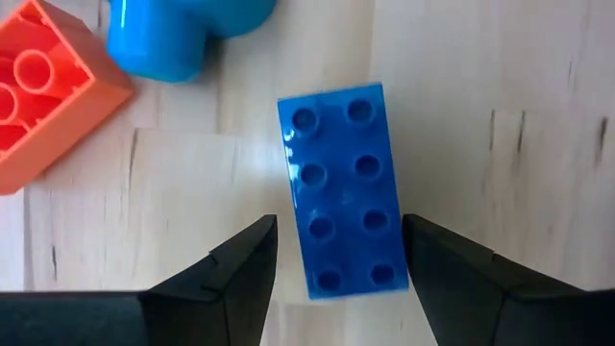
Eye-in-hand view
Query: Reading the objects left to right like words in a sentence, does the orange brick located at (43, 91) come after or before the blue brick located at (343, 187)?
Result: Before
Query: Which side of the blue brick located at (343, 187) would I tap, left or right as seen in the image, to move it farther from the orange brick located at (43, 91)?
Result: Left
